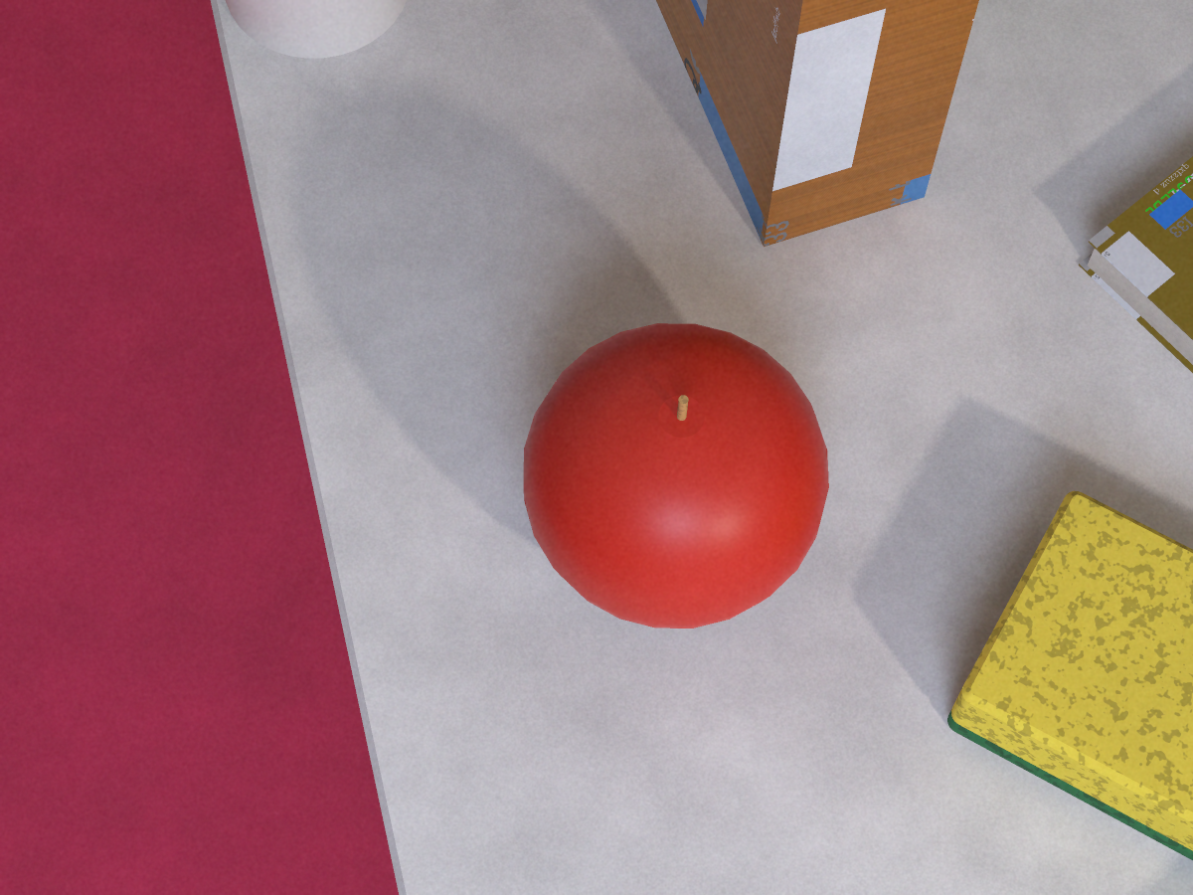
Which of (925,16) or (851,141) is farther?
(851,141)

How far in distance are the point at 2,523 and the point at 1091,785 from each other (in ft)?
2.745

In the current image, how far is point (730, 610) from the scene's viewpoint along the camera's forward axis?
2.042ft

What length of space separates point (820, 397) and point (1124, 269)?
0.098 meters

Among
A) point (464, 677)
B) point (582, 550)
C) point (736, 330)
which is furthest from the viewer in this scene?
point (736, 330)

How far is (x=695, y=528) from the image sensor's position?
599 millimetres

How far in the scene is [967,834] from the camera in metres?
0.638

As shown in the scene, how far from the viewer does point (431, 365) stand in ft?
2.275

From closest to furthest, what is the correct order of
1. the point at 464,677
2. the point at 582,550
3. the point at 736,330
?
the point at 582,550 → the point at 464,677 → the point at 736,330

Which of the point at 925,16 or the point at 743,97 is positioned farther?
the point at 743,97

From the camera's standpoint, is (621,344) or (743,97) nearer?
(621,344)

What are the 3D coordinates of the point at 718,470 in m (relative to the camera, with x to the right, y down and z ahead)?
(0.031, 0.006, 0.599)

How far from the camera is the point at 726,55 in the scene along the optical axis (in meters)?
0.683

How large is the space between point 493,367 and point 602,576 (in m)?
0.104

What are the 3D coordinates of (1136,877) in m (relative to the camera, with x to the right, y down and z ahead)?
(0.146, 0.116, 0.633)

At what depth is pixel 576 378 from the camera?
0.621 meters

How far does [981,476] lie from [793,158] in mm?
108

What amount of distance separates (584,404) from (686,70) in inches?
6.57

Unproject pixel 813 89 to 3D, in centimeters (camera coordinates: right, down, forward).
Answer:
(5.9, -9.7, 63.5)

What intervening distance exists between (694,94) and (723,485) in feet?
0.589

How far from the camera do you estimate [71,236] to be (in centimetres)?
139.5

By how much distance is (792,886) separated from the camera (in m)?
0.631

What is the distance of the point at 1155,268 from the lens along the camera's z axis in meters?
0.692
